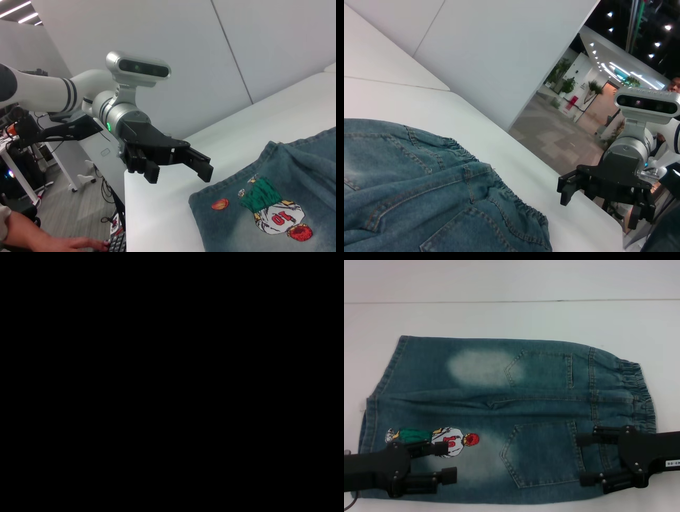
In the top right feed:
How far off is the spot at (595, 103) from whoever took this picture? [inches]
approx. 212.9 inches
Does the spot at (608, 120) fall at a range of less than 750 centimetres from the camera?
yep
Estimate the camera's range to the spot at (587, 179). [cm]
approx. 47.0 centimetres
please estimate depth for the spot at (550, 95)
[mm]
approx. 5562 millimetres
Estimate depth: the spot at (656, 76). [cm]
approx. 521.3 centimetres
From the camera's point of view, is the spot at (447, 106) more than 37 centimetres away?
yep
